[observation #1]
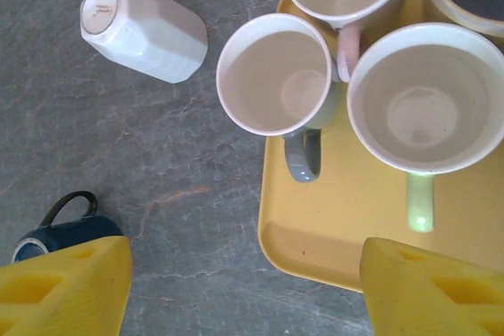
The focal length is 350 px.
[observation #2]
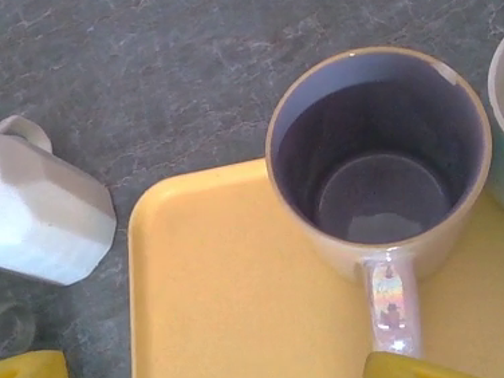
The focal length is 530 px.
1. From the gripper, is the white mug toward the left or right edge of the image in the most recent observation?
left
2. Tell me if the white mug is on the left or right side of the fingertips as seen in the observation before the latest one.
left
